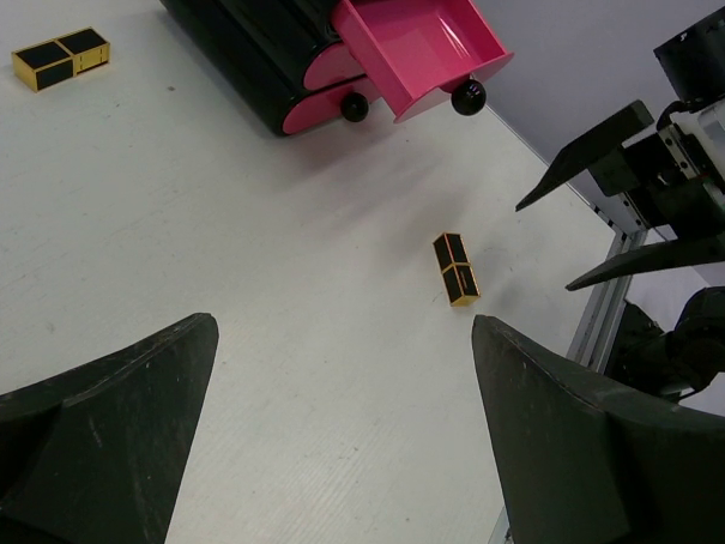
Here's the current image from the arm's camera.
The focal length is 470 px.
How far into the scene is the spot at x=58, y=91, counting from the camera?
Estimated at 0.390 metres.

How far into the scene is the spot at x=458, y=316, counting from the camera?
Estimated at 0.476 metres.

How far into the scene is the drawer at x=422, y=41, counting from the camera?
Estimated at 0.439 metres.

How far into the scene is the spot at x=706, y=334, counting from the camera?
Estimated at 0.449 metres.

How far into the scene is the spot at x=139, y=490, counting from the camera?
Estimated at 0.101 metres.

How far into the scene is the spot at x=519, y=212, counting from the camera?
Estimated at 0.604 metres.

